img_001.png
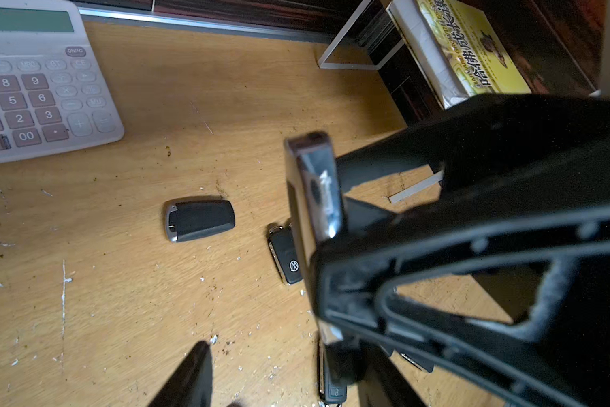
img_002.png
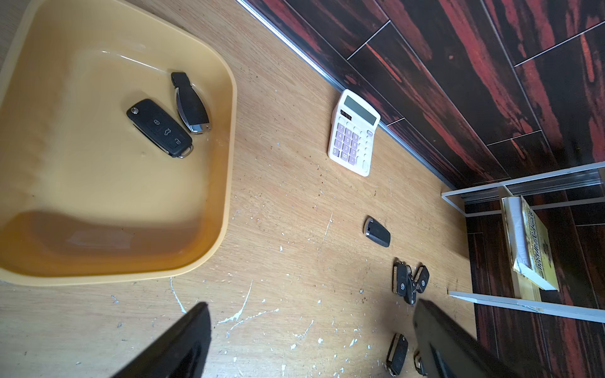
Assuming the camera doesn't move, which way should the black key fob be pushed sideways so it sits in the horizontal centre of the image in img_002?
right

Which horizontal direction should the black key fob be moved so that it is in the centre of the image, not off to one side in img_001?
right

